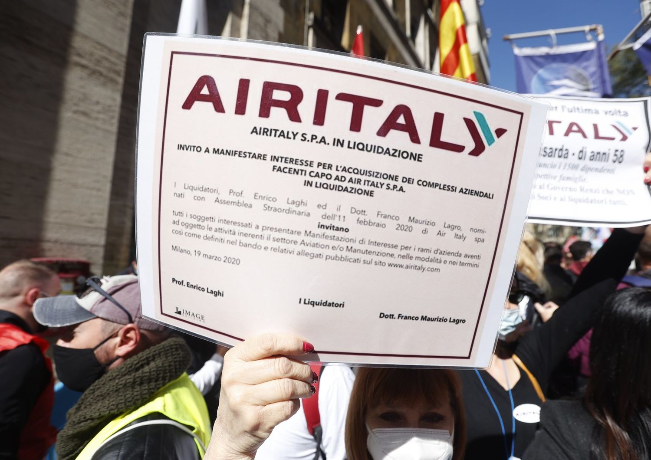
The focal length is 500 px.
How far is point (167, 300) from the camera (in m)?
0.504
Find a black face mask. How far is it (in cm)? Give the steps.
Position in the image: (79, 366)
Edge pixels: (56, 367), (116, 359)
Size in pixels = √((116 - 56)² + (367 - 359)²) = 61 px
True size ≈ 10.7 cm
Distance = focal length × true size / size in pixels = 500 × 10.7 / 61 = 87.7 cm
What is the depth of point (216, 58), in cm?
45.7
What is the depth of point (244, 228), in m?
0.460
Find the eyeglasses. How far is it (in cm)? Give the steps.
Position in the image: (97, 287)
Edge pixels: (86, 281), (133, 317)
Size in pixels = √((133 - 86)² + (317 - 281)²) = 59 px
True size ≈ 11.0 cm
Distance = focal length × true size / size in pixels = 500 × 11.0 / 59 = 93.2 cm
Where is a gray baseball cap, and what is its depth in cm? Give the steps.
Position in the image: (97, 306)
Edge pixels: (33, 311), (140, 302)
Size in pixels = √((140 - 33)² + (311 - 302)²) = 107 px
True size ≈ 19.7 cm
Distance = focal length × true size / size in pixels = 500 × 19.7 / 107 = 92.1 cm
